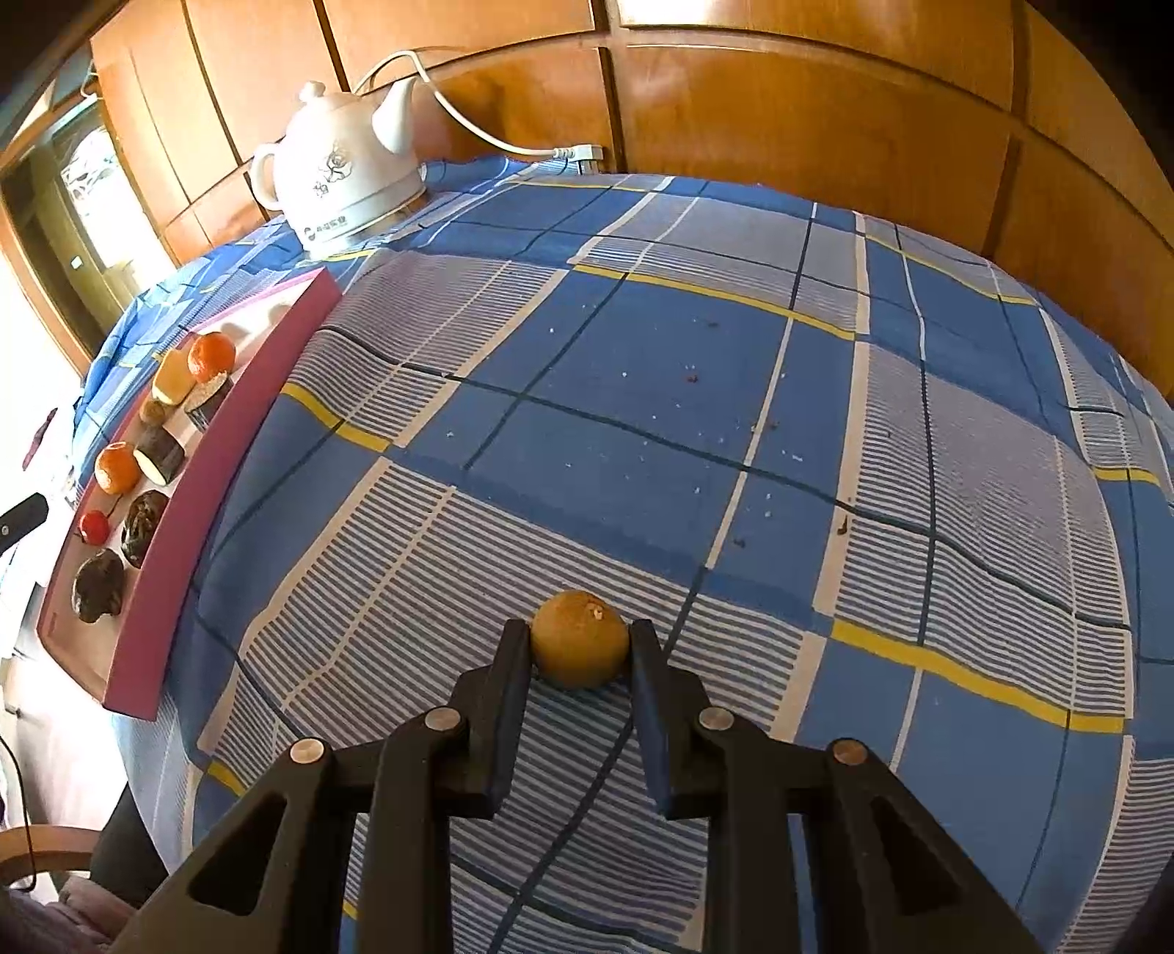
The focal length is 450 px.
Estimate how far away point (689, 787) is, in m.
0.064
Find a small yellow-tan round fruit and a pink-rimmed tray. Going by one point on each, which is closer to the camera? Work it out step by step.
Small yellow-tan round fruit: pixel (577, 634), depth ~ 11.0 cm
Pink-rimmed tray: pixel (279, 326), depth ~ 20.5 cm
Depths: 11.0 < 20.5
Closer to the camera: small yellow-tan round fruit
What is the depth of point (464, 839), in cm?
9.6
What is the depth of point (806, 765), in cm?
6.5
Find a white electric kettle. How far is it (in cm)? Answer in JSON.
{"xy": [344, 160], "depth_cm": 27.3}
